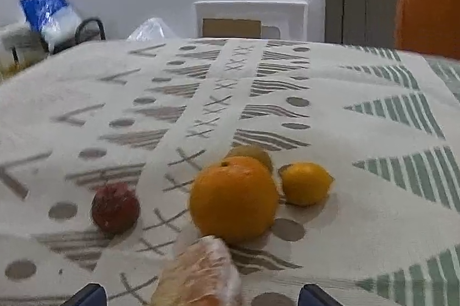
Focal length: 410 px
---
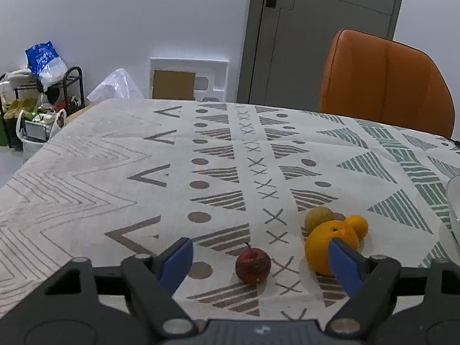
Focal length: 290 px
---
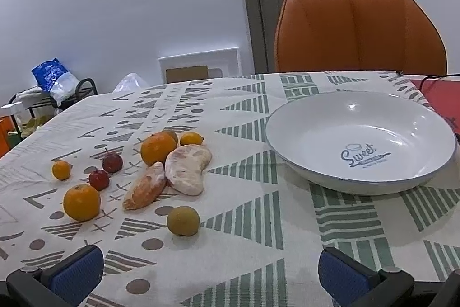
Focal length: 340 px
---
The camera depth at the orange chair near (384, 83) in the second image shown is 74.5 cm.
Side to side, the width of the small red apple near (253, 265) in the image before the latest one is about 2.5 cm.
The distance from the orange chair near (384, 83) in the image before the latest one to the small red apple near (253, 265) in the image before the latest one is 73.7 cm.
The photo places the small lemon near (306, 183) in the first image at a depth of 20.8 cm.
